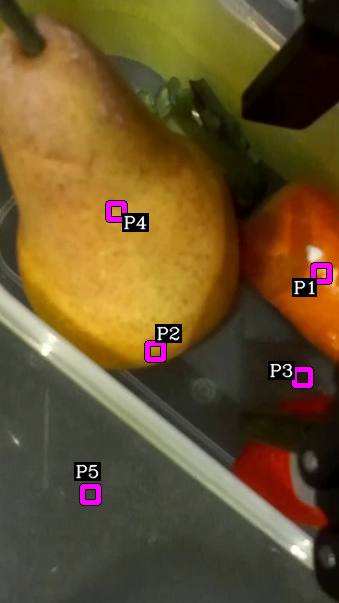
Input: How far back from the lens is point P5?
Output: It's 18.2 centimetres away.
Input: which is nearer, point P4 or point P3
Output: The closer one is point P4.
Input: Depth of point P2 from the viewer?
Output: Somewhere near 14.4 centimetres.
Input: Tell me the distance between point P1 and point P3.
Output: I'd say 5.3 centimetres.
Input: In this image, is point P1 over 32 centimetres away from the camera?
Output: No
